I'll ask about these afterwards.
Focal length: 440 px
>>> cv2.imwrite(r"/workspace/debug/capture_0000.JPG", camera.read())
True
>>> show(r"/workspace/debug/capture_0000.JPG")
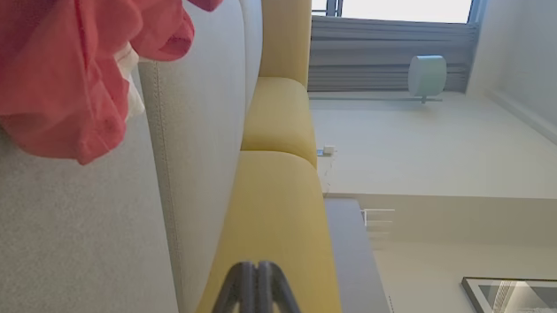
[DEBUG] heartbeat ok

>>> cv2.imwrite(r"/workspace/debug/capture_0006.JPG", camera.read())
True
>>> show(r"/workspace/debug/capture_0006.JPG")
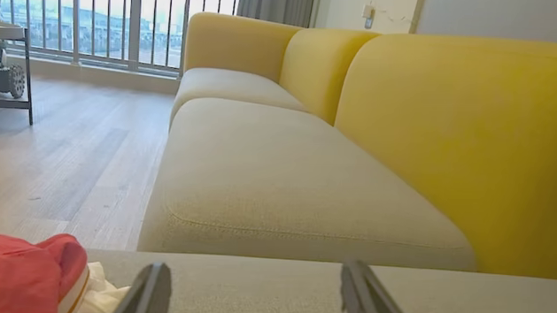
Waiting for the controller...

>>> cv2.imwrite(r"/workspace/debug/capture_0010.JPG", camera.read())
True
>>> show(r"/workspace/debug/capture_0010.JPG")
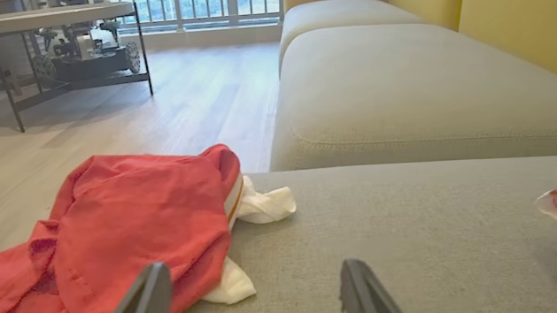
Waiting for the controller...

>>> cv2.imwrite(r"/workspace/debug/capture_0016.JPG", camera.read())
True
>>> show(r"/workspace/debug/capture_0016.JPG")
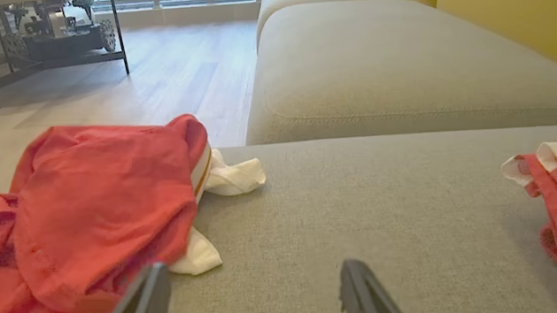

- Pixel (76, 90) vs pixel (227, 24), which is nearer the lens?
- pixel (76, 90)
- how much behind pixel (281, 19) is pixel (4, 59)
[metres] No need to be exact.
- approx. 1.0 m
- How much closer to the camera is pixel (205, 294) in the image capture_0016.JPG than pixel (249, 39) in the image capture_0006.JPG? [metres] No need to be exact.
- 2.3 m
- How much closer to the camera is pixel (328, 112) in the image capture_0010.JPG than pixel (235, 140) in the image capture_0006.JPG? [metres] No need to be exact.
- 0.3 m
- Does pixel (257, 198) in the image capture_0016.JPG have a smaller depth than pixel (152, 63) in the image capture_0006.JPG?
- yes
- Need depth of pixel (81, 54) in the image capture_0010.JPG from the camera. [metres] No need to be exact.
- approx. 2.5 m
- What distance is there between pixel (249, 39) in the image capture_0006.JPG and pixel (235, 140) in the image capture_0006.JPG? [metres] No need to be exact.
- approx. 1.6 m
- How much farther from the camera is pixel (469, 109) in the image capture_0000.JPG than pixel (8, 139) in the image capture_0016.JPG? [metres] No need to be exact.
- 1.8 m
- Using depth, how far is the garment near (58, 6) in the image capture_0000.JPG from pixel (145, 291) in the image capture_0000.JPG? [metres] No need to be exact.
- approx. 0.3 m
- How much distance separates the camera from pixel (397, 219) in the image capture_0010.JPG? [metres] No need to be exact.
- approx. 0.4 m
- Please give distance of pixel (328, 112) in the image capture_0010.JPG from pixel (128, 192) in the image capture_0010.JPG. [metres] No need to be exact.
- approx. 0.5 m
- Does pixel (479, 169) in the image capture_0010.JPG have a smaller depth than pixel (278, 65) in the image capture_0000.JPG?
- yes
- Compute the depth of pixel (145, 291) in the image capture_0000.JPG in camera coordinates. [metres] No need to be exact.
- approx. 0.4 m
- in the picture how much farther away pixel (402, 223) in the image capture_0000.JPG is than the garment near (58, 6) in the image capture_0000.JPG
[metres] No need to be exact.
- approx. 1.9 m
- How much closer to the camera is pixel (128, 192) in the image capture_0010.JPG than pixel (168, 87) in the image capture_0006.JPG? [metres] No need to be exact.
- 2.9 m
